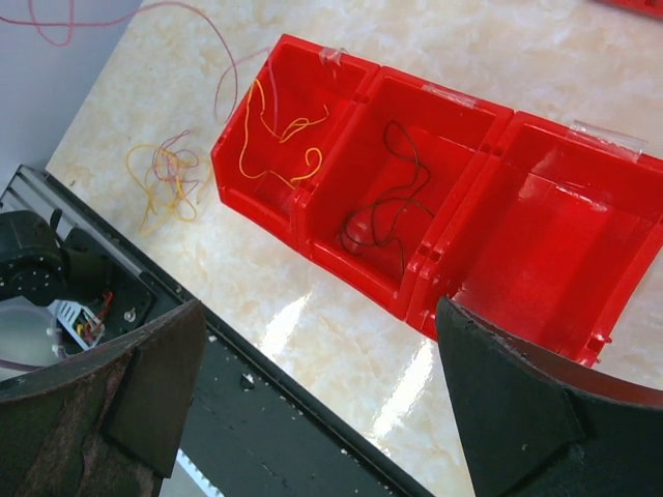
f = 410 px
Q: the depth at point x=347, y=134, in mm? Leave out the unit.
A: 342
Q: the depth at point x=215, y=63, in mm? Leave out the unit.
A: 544
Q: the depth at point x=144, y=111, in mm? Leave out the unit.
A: 581
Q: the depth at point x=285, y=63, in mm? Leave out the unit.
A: 406
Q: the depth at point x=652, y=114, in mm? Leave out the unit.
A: 329
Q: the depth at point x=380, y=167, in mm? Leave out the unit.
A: 403
